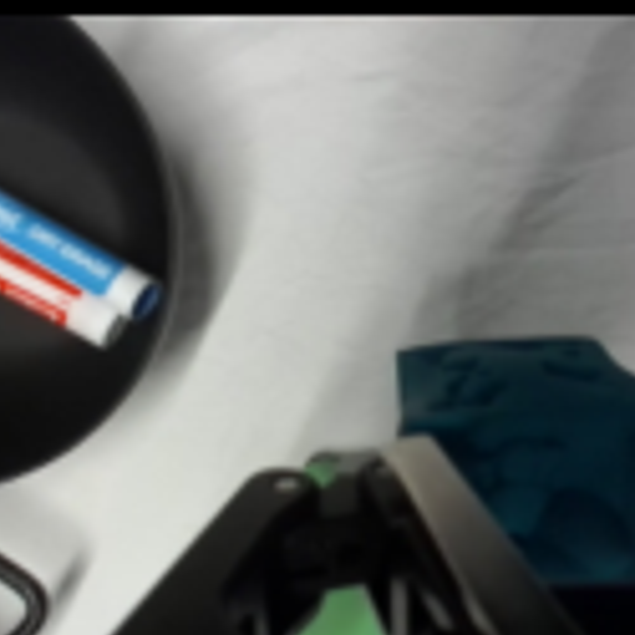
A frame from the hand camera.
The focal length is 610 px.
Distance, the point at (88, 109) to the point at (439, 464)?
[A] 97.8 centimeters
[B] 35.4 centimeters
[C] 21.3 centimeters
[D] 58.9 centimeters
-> [C]
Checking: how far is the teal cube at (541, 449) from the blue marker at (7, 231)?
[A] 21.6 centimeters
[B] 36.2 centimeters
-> [A]
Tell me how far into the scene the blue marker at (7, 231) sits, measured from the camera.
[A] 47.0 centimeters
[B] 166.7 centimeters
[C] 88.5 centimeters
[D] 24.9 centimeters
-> [D]
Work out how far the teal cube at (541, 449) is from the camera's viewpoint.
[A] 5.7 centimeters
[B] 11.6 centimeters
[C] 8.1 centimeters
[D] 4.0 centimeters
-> [B]
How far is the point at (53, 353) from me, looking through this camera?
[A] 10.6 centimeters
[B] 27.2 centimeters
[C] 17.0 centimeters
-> [B]
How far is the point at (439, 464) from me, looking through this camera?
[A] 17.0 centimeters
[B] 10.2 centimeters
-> [B]
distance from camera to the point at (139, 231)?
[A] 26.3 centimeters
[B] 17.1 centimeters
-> [A]
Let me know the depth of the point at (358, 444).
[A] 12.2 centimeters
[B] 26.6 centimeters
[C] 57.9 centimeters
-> [B]
